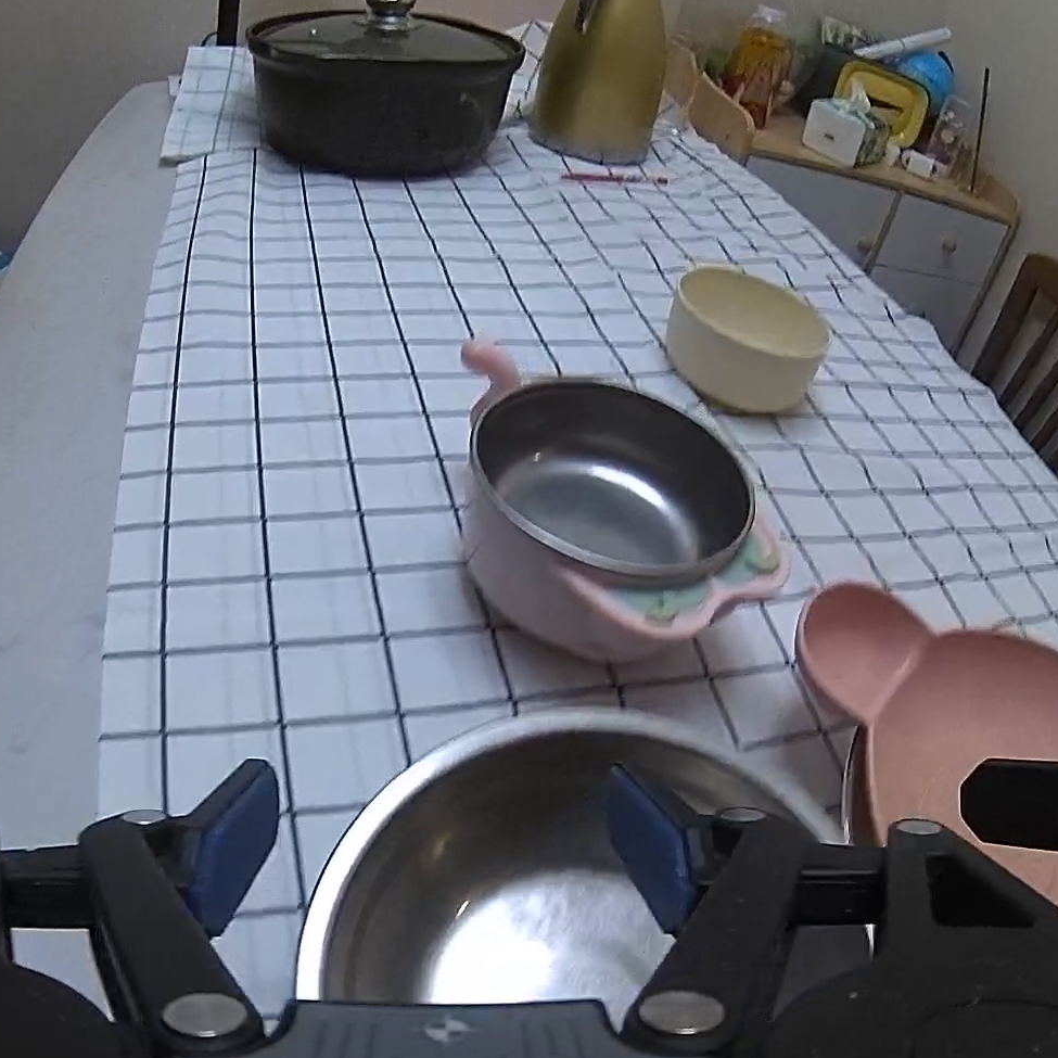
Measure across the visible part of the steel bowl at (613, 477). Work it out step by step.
Actual size ≈ 12.7 cm
Edge pixels: (479, 418), (745, 539)
Apparent size = sqrt((745 - 479)^2 + (539 - 418)^2) = 292 px
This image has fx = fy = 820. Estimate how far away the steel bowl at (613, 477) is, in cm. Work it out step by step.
Depth = focal length * actual size / apparent size = 820 * 12.7 / 292 = 35.7 cm
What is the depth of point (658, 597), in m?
0.298
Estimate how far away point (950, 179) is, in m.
1.058
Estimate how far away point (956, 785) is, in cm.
30.1
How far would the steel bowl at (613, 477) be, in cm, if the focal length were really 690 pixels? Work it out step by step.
Depth = focal length * actual size / apparent size = 690 * 12.7 / 292 = 30.0 cm
